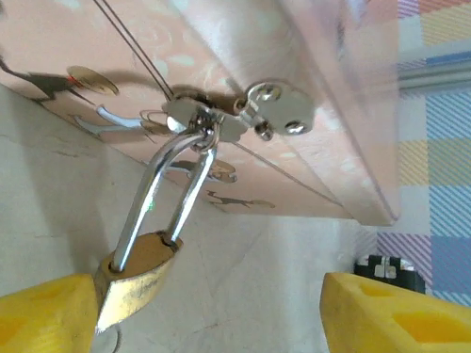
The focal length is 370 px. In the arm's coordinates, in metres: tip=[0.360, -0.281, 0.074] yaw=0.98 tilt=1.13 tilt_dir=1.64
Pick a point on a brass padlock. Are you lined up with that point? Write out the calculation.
Brass padlock: at (133, 269)
Going straight down, the gripper lands at: (124, 282)
Error right in the picture ≈ 0.003 m
Error up in the picture ≈ 0.003 m
Picture right, in the arm's axes = (cos(yaw), sin(yaw)) = (cos(0.98), sin(0.98)) = (0.557, 0.830)
Picture up, in the arm's axes = (-sin(yaw), cos(yaw)) = (-0.830, 0.557)
Move = error right × picture right + error up × picture up = 0.003 × (0.557, 0.830) + 0.003 × (-0.830, 0.557) = (-0.001, 0.004) m
New position = tip + move = (0.360, -0.281) + (-0.001, 0.004) = (0.359, -0.277) m
Distance to move = √((-0.001)² + 0.004²) = 0.004 m
Lined up (within 0.02 m)? 0.004 < 0.02, so yes
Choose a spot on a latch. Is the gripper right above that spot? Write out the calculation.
Latch: at (270, 108)
Going straight down, the gripper lands at: (124, 282)
Error right in the picture ≈ -0.006 m, after correcting for the viewing angle (in raw pixels, the point is right of the landing spot)
Error up in the picture ≈ 0.044 m
Picture right, in the arm's axes = (cos(yaw), sin(yaw)) = (cos(0.98), sin(0.98)) = (0.557, 0.830)
Picture up, in the arm's axes = (-sin(yaw), cos(yaw)) = (-0.830, 0.557)
Move = error right × picture right + error up × picture up = -0.006 × (0.557, 0.830) + 0.044 × (-0.830, 0.557) = (-0.040, 0.020) m
New position = tip + move = (0.360, -0.281) + (-0.040, 0.020) = (0.320, -0.261) m
Distance to move = √((-0.040)² + 0.020²) = 0.045 m
Lined up (within 0.02 m)? 0.045 ≥ 0.02, so no
